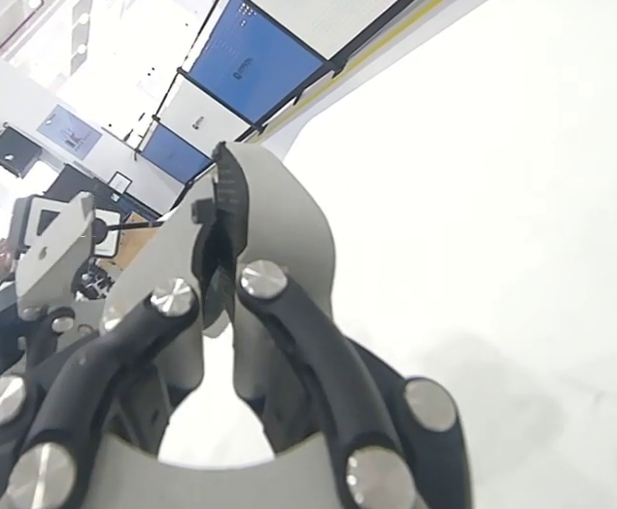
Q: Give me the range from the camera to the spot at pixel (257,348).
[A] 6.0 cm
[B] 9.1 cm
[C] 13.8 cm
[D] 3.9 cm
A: B
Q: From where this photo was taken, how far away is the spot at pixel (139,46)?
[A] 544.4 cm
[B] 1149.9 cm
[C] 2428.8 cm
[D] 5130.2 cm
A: A
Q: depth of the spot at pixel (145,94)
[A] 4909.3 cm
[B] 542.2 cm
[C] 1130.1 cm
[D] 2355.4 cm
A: B
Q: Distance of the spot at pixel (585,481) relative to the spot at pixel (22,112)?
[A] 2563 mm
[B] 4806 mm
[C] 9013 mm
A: B
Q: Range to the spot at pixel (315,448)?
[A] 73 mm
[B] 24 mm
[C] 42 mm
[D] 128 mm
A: A
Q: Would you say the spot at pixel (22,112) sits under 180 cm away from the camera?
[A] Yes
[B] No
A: B
